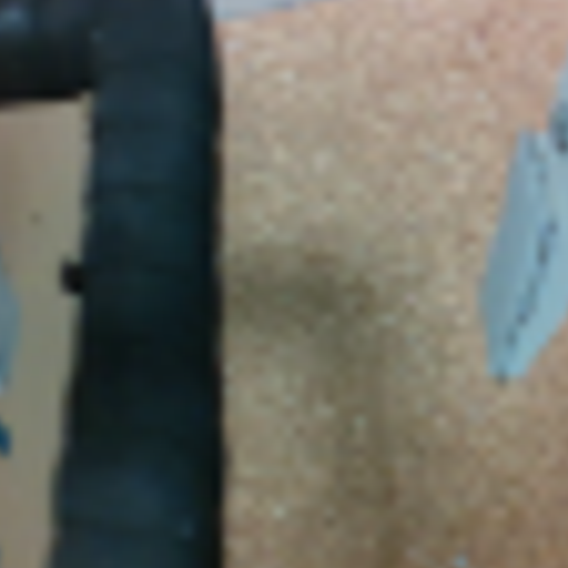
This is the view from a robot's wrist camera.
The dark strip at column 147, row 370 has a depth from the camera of 193 mm.
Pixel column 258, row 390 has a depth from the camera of 363 mm.
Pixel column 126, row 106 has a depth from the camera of 221 mm.
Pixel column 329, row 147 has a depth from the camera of 416 mm.
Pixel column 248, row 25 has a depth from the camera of 466 mm.
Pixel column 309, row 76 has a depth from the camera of 440 mm.
